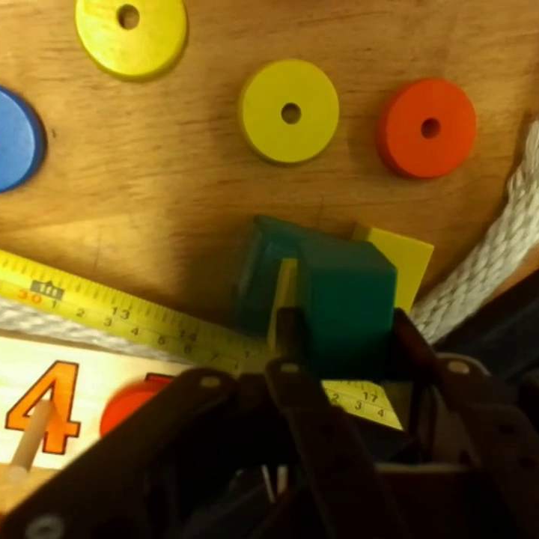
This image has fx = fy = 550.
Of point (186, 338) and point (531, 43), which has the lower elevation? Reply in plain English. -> It's point (531, 43).
